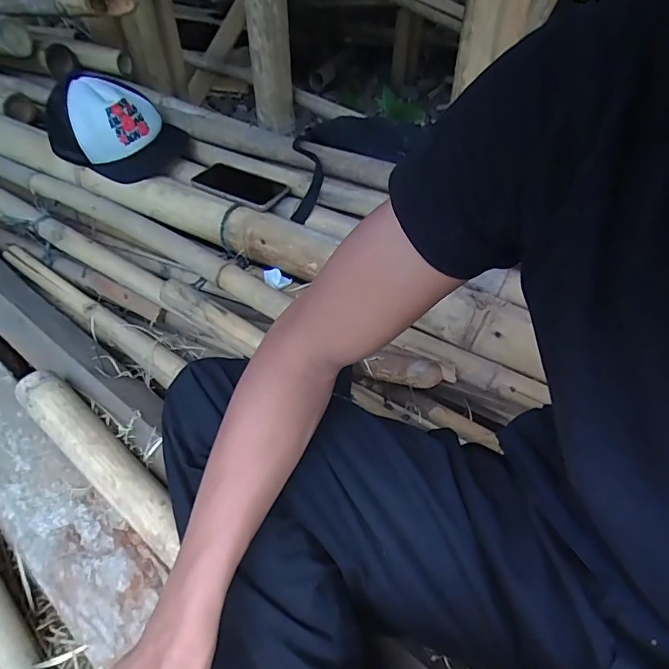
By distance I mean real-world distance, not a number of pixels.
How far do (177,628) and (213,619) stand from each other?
0.023 m

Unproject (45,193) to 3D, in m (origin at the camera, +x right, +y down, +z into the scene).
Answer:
(-0.563, -0.276, 0.892)

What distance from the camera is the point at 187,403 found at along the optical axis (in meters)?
0.424

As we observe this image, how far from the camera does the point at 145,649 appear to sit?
31.1cm

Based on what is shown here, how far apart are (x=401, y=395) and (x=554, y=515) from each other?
37.8 centimetres

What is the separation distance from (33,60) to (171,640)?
1243mm

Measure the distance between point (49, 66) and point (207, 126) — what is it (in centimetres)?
55.7

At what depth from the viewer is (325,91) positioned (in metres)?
1.960

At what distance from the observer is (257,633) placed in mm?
370

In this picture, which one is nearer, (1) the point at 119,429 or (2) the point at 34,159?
(1) the point at 119,429

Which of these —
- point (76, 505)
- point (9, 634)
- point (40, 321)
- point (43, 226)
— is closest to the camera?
point (9, 634)

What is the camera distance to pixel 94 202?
2.681 feet

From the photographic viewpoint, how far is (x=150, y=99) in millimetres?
905

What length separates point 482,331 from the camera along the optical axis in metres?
0.626

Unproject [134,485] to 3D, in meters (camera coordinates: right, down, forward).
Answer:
(-0.218, 0.165, 0.500)

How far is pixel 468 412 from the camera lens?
74.0 cm

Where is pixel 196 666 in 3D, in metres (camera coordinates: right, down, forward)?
(-0.091, 0.219, 0.301)

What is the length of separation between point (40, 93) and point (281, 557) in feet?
3.979

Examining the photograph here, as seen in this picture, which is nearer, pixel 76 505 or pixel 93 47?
pixel 76 505

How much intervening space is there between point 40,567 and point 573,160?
644 mm

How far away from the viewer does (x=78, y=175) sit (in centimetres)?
83.7

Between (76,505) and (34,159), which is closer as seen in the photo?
(76,505)

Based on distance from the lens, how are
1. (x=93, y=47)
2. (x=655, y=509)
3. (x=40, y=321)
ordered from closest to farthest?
(x=655, y=509) → (x=40, y=321) → (x=93, y=47)
